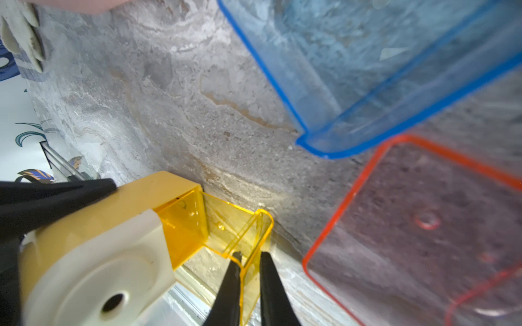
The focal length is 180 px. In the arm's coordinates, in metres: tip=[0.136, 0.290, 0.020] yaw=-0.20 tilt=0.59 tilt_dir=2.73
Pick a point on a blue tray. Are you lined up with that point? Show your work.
Blue tray: at (365, 65)
Going straight down, the gripper lands at: (254, 263)
Error right in the image ≈ 0.033 m
Error up in the image ≈ 0.087 m
Image right, in the arm's axes = (cos(yaw), sin(yaw)) = (cos(-0.20), sin(-0.20)) = (0.980, -0.199)
Image up, in the arm's axes = (-sin(yaw), cos(yaw)) = (0.199, 0.980)
Move = error right × image right + error up × image up = 0.033 × (0.980, -0.199) + 0.087 × (0.199, 0.980) = (0.050, 0.079) m
New position = tip + move = (0.136, 0.290) + (0.050, 0.079) = (0.186, 0.369) m
Length of the move = √(0.050² + 0.079²) = 0.093 m
Lined up (within 0.02 m)? 0.093 ≥ 0.02, so no
